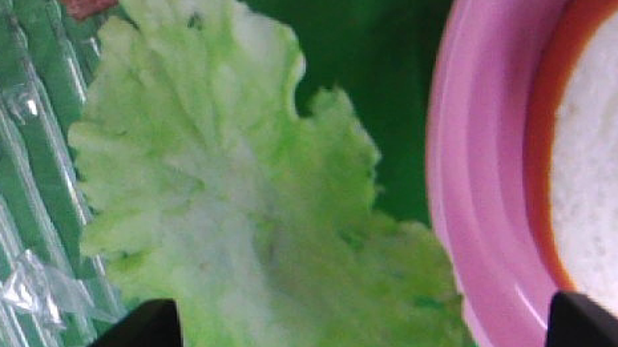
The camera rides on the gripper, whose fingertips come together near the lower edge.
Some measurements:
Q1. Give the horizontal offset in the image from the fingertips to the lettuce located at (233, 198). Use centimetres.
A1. left 2.5 centimetres

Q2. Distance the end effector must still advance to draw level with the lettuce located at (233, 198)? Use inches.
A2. ~0.7 inches

